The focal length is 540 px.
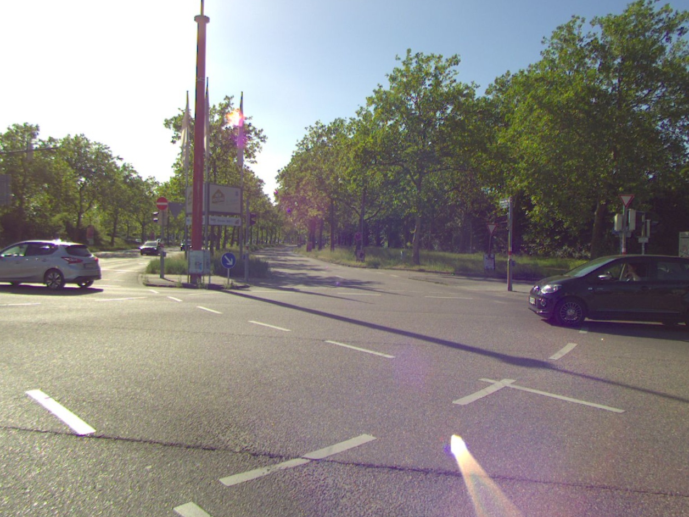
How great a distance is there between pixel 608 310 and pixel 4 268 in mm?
17073

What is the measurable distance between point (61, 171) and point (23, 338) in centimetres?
4633

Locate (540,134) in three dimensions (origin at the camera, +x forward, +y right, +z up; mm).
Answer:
(40618, 14281, 8742)

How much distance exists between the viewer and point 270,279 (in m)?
23.2

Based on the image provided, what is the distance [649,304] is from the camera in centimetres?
1102

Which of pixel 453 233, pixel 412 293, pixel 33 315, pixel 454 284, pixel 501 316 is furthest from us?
pixel 453 233

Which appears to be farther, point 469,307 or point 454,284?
point 454,284

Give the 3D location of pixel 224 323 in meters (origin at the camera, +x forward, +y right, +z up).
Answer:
(9.78, -2.18, -1.14)

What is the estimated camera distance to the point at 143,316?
34.6 ft

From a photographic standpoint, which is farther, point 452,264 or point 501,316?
point 452,264

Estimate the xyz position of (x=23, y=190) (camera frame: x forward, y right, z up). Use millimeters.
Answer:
(49804, -30432, 6160)

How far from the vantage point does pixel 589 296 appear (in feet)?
37.6

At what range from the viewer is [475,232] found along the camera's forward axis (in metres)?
66.7

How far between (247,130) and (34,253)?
1971 centimetres

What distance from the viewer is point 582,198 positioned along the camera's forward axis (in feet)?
141

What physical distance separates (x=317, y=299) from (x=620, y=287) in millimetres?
7292

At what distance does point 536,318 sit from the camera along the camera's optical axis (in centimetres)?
1182

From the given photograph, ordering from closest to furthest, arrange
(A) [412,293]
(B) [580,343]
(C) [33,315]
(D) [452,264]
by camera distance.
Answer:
(B) [580,343]
(C) [33,315]
(A) [412,293]
(D) [452,264]

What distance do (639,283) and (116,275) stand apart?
2004 cm

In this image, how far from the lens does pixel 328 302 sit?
561 inches

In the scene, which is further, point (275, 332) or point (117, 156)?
point (117, 156)

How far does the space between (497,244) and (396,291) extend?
149 feet

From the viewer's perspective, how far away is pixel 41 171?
45.6 metres
